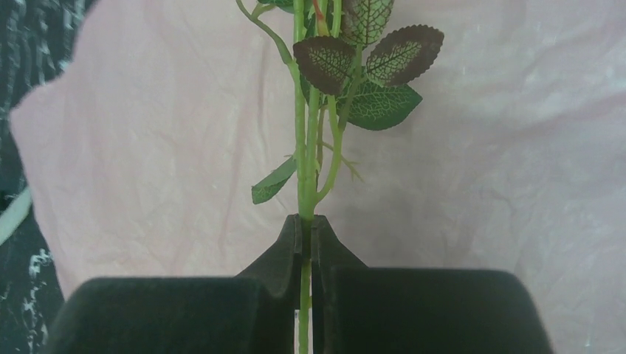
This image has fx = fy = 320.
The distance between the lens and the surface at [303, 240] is 11.1 cm.
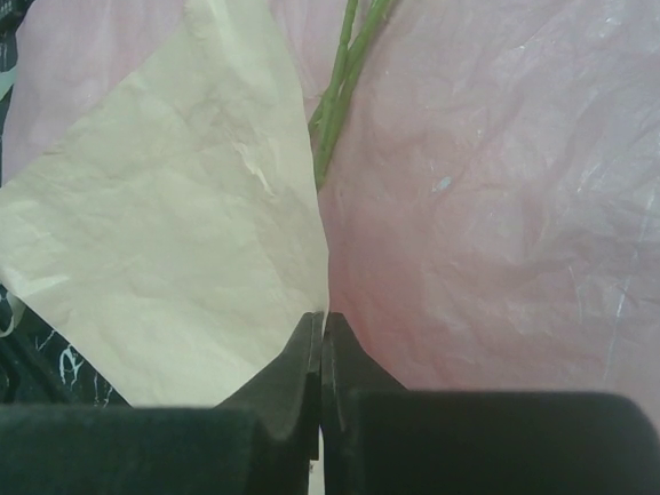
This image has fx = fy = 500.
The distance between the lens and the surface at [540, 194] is 19.0 cm.
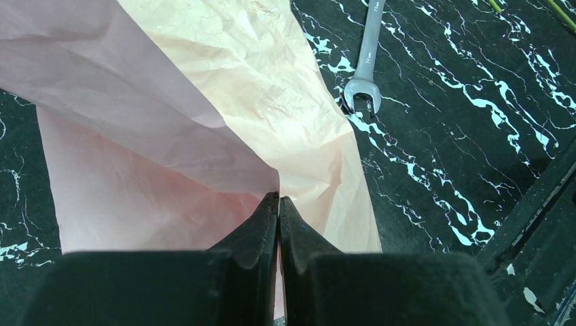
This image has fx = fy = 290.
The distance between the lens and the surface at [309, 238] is 8.8 cm.
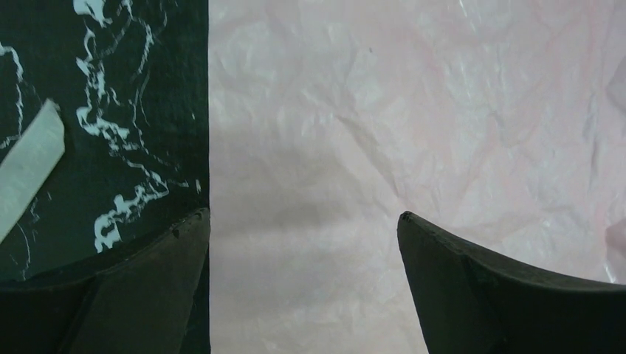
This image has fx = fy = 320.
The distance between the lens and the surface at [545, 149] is 21.9 cm.
